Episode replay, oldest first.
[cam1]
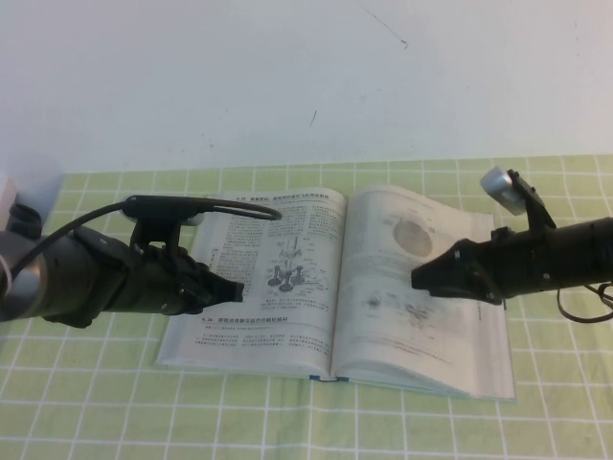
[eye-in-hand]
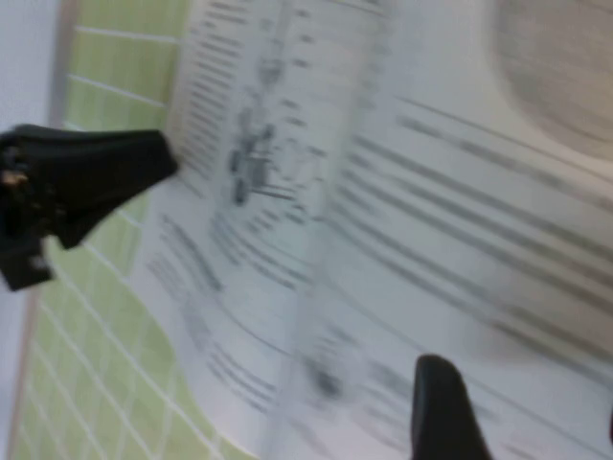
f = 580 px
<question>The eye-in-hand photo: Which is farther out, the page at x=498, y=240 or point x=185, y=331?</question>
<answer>point x=185, y=331</answer>
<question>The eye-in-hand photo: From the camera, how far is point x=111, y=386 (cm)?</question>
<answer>approximately 39.9 centimetres</answer>
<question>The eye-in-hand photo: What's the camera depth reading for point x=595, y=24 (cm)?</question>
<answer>approximately 15.3 centimetres</answer>
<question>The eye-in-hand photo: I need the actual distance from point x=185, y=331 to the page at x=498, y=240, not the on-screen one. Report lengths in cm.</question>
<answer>approximately 18.3 centimetres</answer>
